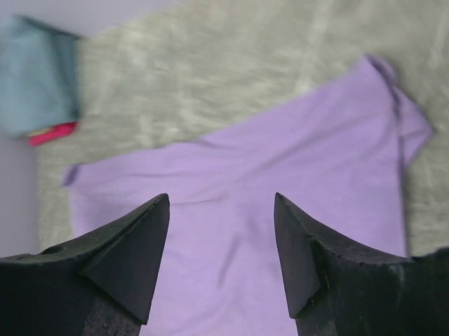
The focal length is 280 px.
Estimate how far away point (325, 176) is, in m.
0.298
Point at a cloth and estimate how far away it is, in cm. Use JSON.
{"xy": [38, 63], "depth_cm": 54.7}
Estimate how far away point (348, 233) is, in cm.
28.7
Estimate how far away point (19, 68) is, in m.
0.571
